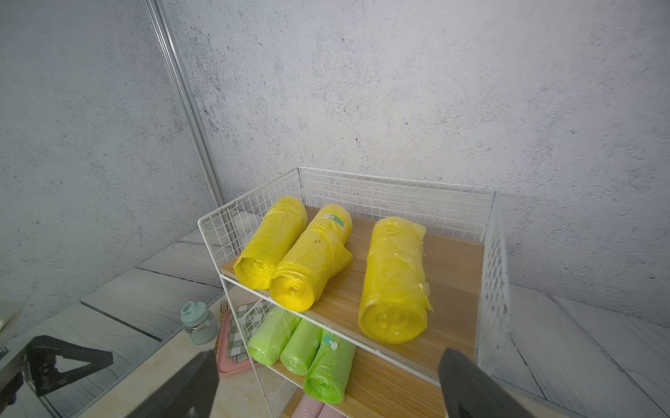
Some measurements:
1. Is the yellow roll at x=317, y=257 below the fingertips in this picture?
No.
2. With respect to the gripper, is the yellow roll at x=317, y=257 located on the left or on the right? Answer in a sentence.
The side of the gripper that the yellow roll at x=317, y=257 is on is the left.
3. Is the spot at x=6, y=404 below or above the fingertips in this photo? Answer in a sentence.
In the photo, the spot at x=6, y=404 is below the fingertips.
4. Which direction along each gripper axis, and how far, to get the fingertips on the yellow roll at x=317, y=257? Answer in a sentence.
The fingertips will meet the yellow roll at x=317, y=257 after a gripper-frame move of 1.5 centimetres left, 4.9 centimetres down and 13.6 centimetres forward.
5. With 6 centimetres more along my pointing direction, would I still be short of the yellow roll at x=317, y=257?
Yes.
